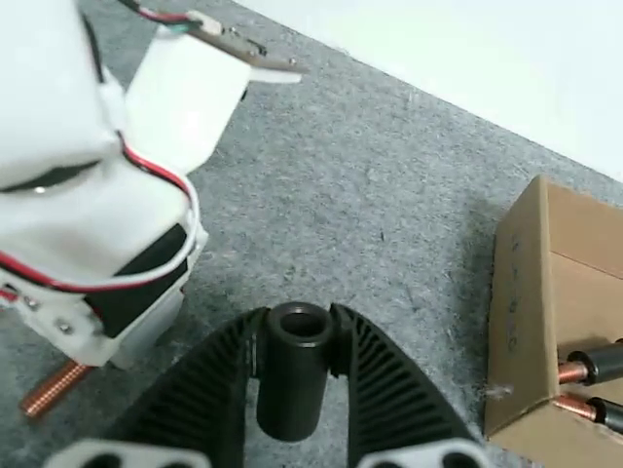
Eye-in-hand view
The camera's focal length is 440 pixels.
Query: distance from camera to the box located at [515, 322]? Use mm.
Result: roughly 216 mm
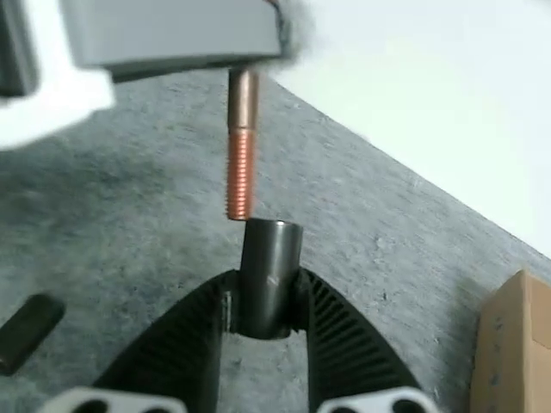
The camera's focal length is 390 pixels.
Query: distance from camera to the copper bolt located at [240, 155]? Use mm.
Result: roughly 127 mm
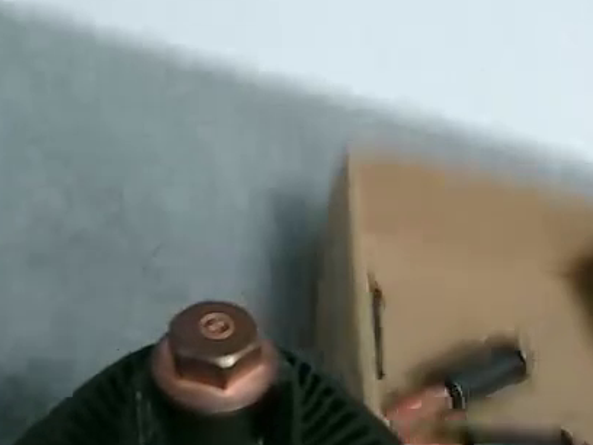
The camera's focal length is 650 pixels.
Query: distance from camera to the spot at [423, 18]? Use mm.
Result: roughly 410 mm
